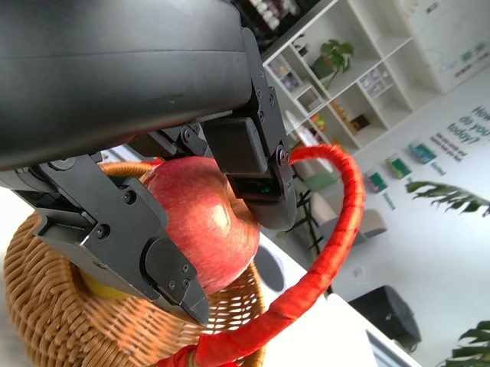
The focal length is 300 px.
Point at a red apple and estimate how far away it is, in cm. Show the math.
Position in the image: (213, 228)
Edge pixels: (169, 161), (241, 273)
Span in the image = sqrt((241 - 169)**2 + (273 - 161)**2) = 133 px
True span ~ 6.6 cm
Depth = focal length * true span / span in the image = 300 * 6.6 / 133 = 14.9 cm
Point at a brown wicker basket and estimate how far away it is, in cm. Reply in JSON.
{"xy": [69, 326], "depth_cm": 13.5}
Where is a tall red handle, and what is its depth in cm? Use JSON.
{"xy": [217, 349], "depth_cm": 10.8}
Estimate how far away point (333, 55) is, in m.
3.409
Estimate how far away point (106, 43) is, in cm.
6.1
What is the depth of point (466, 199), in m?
1.555
